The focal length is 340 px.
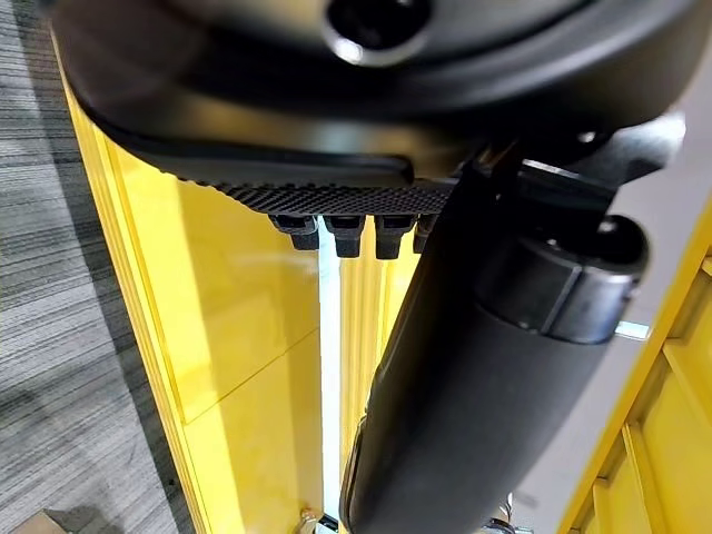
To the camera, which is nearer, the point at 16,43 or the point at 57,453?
the point at 16,43

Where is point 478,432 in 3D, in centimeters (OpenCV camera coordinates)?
(2.2, 3.1, 7.0)

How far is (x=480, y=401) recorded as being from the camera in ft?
0.215

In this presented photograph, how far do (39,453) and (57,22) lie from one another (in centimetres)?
86.5

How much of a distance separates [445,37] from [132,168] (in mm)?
566

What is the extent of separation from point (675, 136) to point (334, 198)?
64 mm

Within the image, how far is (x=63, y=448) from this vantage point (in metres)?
0.639

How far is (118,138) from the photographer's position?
60 mm

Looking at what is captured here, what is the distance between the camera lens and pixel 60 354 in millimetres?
603

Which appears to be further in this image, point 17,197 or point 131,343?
point 131,343

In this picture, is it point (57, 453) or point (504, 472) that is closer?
point (504, 472)

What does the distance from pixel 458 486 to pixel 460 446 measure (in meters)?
0.013

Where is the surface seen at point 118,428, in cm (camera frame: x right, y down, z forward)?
(-54.4, 32.0, 72.4)

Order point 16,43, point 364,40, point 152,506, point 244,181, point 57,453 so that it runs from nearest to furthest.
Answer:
point 364,40
point 244,181
point 16,43
point 57,453
point 152,506

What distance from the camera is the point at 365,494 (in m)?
0.088

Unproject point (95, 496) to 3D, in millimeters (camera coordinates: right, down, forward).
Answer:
(-588, 461, 709)

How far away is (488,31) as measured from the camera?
41 mm

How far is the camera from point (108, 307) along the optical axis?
0.654 meters

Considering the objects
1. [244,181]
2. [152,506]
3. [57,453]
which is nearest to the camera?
[244,181]

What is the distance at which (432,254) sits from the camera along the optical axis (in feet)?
0.208

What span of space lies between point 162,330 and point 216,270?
0.420 feet

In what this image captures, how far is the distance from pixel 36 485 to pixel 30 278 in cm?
39.4

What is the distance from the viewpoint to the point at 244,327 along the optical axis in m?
0.685
